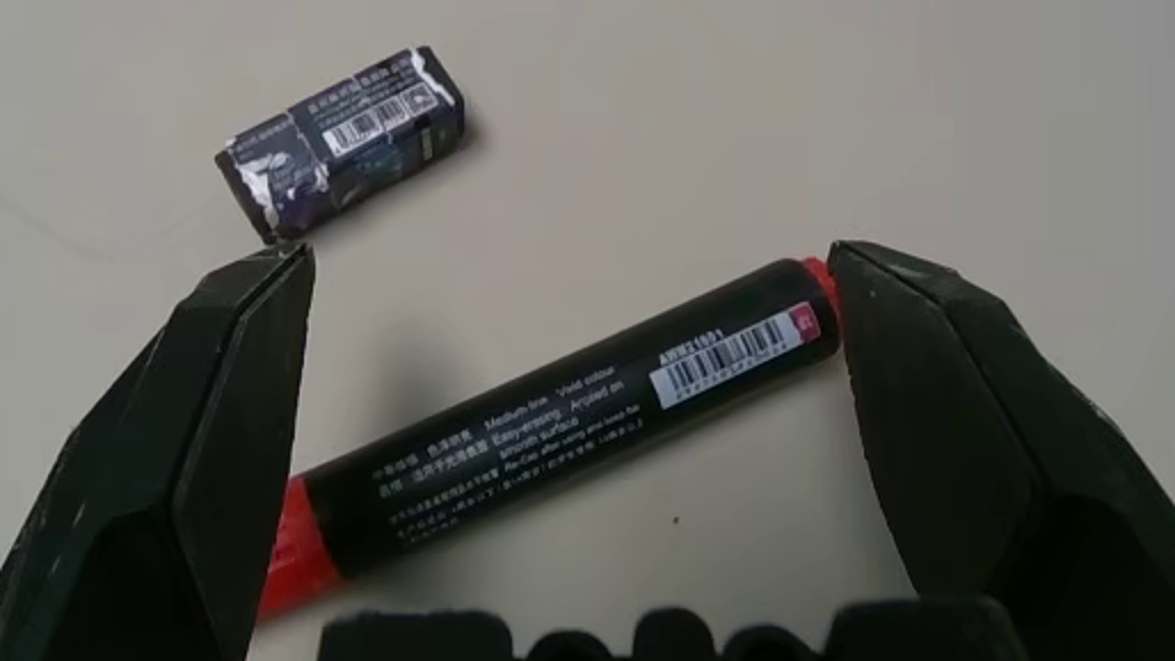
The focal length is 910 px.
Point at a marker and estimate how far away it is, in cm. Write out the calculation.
Position in the image: (360, 511)
Edges: (514, 379), (561, 481)
Apparent size = √((561 − 514)² + (481 − 379)²) = 112 px
True size ≈ 1.7 cm
Depth = focal length × true size / apparent size = 910 × 1.7 / 112 = 13.8 cm
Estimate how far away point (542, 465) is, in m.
0.14
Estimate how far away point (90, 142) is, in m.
0.16
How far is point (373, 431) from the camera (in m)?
0.14
